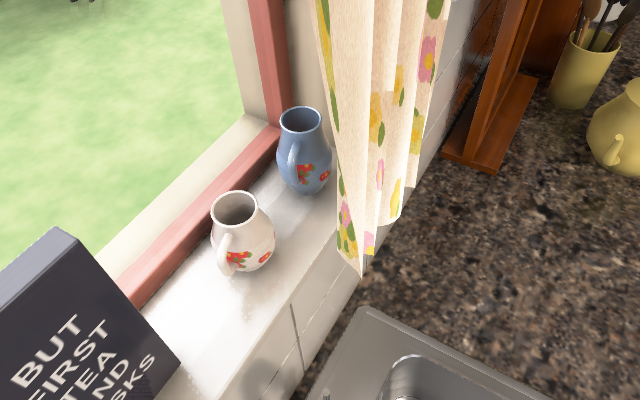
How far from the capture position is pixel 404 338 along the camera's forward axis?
2.412 feet

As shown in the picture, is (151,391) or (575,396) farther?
(575,396)

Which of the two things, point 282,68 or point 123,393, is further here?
point 282,68

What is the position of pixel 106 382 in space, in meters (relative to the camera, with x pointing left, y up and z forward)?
(0.167, -0.143, 0.339)

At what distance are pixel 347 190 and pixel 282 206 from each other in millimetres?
272

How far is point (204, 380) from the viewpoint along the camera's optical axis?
0.422 meters

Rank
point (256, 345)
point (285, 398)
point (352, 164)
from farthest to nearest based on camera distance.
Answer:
point (285, 398), point (256, 345), point (352, 164)

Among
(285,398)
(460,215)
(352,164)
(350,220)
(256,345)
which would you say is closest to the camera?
(352,164)

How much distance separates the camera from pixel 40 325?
26.3cm

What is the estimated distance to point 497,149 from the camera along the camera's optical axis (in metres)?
0.987

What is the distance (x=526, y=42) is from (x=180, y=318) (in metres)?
1.021

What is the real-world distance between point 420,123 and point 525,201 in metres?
0.622

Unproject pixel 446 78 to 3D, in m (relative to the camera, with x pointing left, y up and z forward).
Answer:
(-0.237, 0.227, 0.810)

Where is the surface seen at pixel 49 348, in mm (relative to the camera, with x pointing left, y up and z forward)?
(172, -95, 276)

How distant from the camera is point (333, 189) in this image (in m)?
0.572

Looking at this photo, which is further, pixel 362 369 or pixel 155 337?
pixel 362 369

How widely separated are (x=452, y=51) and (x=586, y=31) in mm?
421

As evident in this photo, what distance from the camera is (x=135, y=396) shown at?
1.254 feet

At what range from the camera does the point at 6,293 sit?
0.242 meters

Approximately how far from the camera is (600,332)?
0.730 meters

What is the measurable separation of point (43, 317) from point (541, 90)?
121.8 centimetres

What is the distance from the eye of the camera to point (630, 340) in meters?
0.720

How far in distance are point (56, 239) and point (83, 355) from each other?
95 mm
